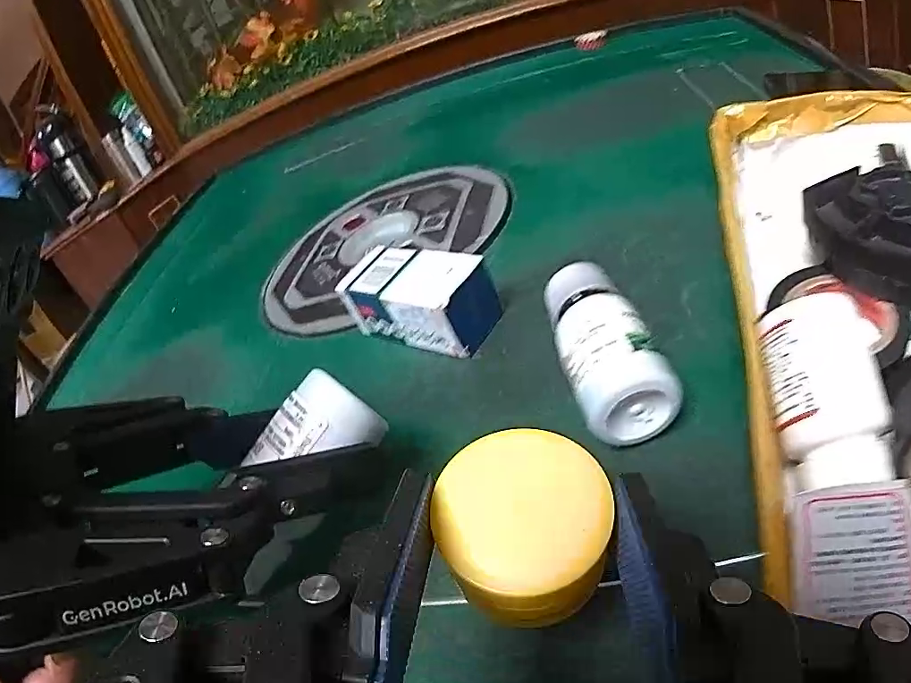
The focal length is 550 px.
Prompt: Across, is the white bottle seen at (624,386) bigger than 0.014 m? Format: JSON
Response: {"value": true}

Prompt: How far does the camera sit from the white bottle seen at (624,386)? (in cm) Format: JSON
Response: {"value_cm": 17.7}

